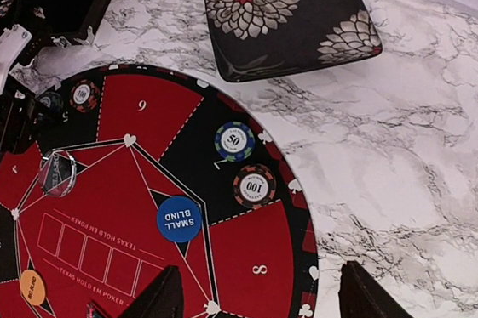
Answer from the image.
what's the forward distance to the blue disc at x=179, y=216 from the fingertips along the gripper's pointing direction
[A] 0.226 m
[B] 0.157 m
[B]
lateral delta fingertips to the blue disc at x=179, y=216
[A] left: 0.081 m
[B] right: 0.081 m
[A]
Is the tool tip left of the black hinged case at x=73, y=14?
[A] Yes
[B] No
[B]
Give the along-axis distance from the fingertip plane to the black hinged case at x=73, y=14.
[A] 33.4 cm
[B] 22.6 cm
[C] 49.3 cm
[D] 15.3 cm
[A]
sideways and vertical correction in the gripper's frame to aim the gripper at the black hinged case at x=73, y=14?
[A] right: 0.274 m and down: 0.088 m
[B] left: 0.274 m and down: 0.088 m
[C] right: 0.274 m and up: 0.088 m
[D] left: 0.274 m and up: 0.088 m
[D]
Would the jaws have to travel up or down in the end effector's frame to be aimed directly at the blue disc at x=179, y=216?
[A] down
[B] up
[A]
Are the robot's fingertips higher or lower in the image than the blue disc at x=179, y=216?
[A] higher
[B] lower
[B]
